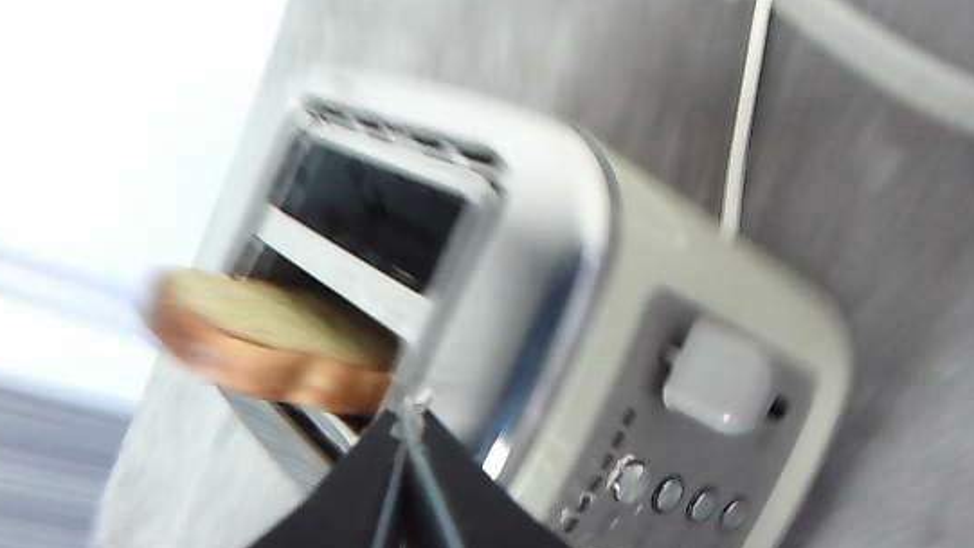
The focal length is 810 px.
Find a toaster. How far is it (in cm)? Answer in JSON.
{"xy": [636, 370], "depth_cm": 23.7}
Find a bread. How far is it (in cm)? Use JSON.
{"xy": [269, 341], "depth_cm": 27.9}
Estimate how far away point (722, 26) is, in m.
0.435
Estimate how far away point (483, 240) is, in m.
0.248
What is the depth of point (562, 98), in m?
0.514
